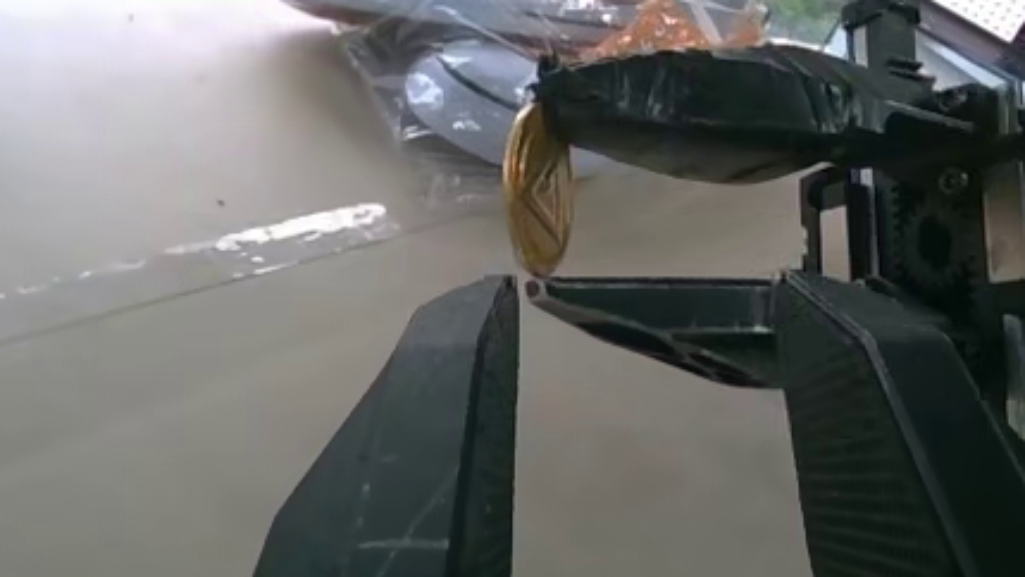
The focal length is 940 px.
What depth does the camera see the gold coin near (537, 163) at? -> Somewhere near 13.6cm.
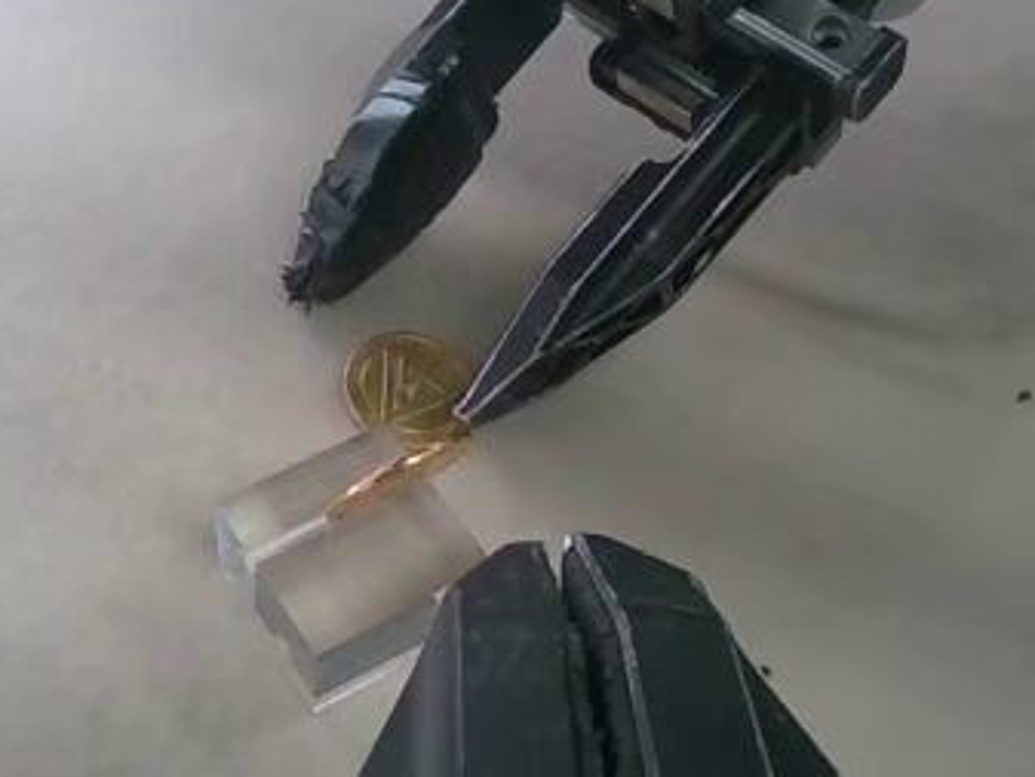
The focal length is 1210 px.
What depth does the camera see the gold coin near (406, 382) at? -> Somewhere near 20.5cm.
